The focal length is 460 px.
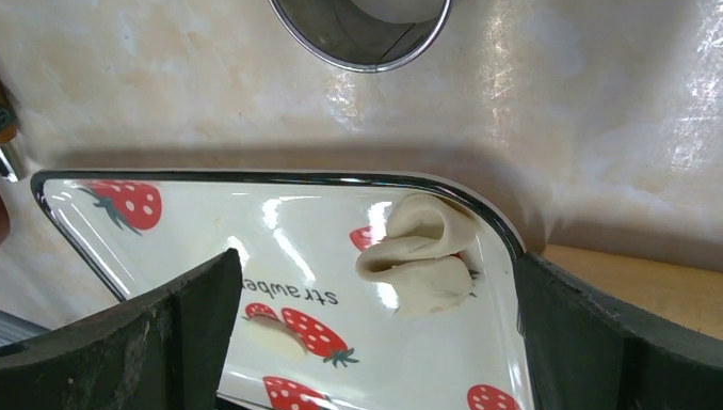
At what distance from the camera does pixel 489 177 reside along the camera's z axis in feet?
0.617

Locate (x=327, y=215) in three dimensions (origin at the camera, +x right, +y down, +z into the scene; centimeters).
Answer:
(-1.7, 0.5, 24.5)

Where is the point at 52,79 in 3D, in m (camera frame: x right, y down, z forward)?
(-0.181, -0.074, 0.279)

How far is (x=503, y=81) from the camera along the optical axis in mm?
160

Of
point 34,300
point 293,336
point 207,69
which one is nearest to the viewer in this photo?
point 207,69

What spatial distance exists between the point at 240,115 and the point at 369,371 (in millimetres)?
206

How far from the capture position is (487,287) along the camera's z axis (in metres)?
0.228

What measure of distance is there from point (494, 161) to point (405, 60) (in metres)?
0.066

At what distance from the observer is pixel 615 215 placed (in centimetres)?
17.3

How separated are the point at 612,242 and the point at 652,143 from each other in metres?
0.048

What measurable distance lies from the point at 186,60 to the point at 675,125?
206mm

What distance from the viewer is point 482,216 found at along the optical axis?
18.0cm

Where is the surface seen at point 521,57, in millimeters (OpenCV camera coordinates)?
(54, -50, 152)

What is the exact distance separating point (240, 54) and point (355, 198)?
3.29 inches

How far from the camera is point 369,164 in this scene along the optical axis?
212mm

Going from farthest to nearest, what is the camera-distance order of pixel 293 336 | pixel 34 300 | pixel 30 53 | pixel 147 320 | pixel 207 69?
pixel 34 300, pixel 293 336, pixel 30 53, pixel 207 69, pixel 147 320

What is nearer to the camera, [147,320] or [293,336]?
[147,320]

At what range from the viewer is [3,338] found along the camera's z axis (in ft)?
2.717

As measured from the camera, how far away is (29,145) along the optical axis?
0.345 m

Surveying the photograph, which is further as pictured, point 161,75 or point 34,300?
point 34,300

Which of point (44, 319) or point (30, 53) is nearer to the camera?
point (30, 53)

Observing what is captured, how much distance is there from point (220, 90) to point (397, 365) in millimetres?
209

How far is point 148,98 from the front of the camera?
252mm
